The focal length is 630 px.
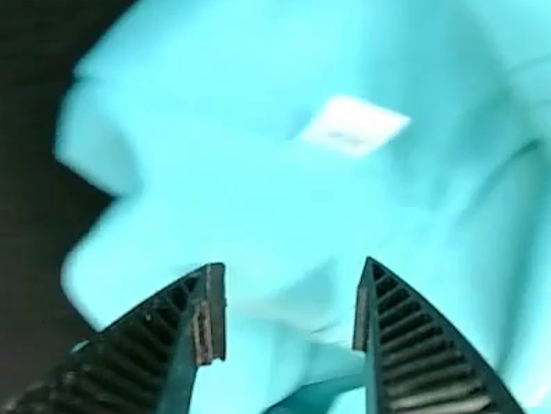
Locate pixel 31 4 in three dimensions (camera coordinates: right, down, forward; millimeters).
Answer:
(-55, -46, 144)

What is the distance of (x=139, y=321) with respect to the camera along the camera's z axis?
11.3cm

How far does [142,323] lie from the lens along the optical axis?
0.113 meters

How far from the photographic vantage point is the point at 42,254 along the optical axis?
0.604ft

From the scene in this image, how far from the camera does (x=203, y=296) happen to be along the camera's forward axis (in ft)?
0.413

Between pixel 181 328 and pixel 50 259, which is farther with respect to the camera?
pixel 50 259

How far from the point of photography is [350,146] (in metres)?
0.161

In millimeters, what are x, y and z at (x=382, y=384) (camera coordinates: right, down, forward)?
(16, 27, 95)

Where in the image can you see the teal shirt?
(400, 139)

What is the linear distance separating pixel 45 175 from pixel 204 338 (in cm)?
7.4

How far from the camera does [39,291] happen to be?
192 mm

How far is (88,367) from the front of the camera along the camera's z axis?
3.92 inches

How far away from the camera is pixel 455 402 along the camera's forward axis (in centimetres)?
9.1

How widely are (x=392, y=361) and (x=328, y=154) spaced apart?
0.072 metres

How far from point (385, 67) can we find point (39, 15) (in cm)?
8.1

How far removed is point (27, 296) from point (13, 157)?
1.89 inches

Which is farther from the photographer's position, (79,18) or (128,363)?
(79,18)
